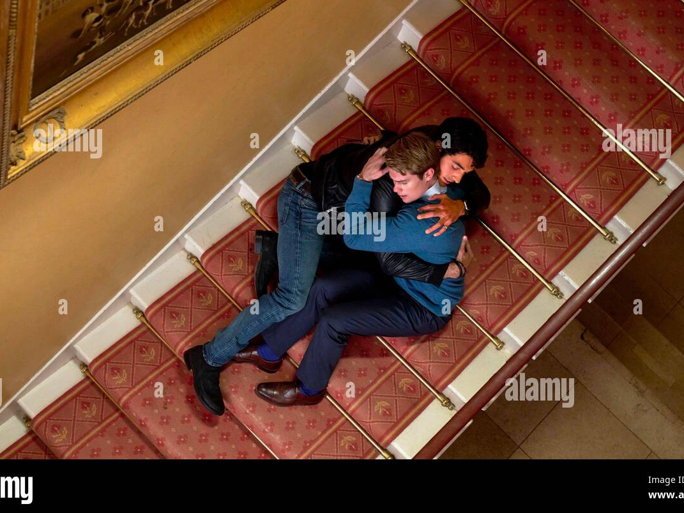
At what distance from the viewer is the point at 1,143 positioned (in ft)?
7.21

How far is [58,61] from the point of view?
217 centimetres

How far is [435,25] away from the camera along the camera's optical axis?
420 cm

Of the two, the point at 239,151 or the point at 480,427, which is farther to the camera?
the point at 480,427

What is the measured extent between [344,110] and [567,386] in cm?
248

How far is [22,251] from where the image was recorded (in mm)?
3028

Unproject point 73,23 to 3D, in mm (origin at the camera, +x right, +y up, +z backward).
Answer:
(-698, 605, -2112)

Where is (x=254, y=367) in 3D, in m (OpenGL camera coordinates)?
(-0.43, -0.55, -4.00)

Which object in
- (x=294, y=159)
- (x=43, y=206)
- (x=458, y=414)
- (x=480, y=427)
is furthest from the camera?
(x=480, y=427)

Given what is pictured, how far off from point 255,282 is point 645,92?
217 cm

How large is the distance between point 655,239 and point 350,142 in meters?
2.96

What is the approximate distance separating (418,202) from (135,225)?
4.37 ft

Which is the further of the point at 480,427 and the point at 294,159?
the point at 480,427

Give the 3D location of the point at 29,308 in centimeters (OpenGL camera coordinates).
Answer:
(-132, -22, -344)

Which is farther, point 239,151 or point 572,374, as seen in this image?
point 572,374

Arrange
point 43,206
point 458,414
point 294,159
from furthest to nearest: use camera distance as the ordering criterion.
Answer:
point 294,159 → point 458,414 → point 43,206

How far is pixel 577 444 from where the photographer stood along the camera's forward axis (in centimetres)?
523

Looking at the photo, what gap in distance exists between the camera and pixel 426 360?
388 cm

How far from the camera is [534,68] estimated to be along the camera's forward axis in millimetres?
4100

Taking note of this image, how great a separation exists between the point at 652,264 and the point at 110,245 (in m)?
3.79

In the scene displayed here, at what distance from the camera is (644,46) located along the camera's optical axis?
160 inches

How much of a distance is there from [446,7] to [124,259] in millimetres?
2098

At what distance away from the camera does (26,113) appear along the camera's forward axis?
86.9 inches
